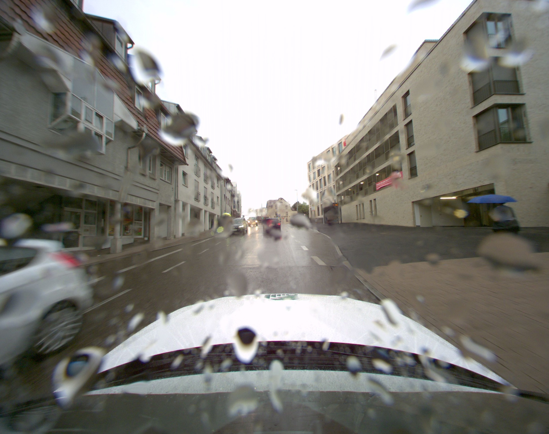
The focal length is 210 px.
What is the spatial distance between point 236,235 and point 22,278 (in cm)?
1574

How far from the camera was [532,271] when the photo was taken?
14.5 ft

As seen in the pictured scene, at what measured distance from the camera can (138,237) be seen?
15276mm

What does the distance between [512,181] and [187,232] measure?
23.4 m

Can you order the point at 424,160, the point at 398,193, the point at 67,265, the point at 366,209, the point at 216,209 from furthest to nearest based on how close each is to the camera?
the point at 216,209, the point at 366,209, the point at 398,193, the point at 424,160, the point at 67,265

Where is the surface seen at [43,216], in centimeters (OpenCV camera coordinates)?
(-1085, 5, 950)

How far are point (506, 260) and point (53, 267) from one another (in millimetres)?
9025

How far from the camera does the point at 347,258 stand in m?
7.45

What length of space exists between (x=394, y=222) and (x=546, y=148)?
37.0ft

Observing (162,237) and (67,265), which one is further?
(162,237)

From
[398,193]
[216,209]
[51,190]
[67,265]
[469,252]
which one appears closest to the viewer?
[67,265]

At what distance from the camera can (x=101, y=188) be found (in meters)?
9.80

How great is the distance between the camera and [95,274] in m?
2.98

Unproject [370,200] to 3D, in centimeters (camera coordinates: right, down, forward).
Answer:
(1198, -198, 2684)

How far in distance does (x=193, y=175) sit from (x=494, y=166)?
23.4 m

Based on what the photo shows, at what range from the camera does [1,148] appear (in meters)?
6.14

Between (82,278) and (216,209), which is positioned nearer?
(82,278)

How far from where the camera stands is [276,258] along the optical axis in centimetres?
762

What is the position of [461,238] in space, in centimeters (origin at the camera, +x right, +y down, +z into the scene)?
(864, 105, 968)

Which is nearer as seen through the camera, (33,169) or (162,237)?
(33,169)

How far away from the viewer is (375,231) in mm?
16511

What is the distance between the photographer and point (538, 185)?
11.5 meters

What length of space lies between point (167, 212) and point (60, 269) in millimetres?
15003
